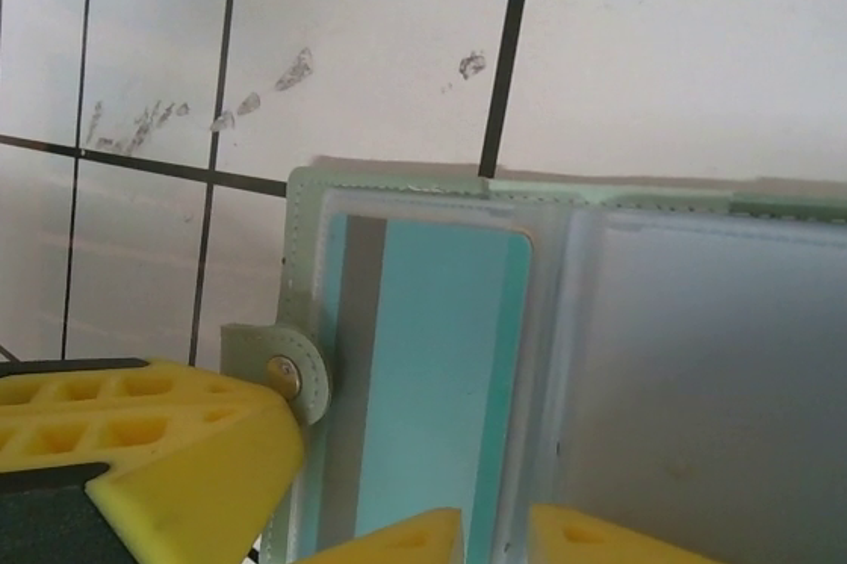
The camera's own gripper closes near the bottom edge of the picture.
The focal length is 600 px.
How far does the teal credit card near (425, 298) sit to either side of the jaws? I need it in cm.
left by 1.3 cm
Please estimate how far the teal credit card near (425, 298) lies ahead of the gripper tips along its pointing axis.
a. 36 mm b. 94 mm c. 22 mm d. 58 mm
a.
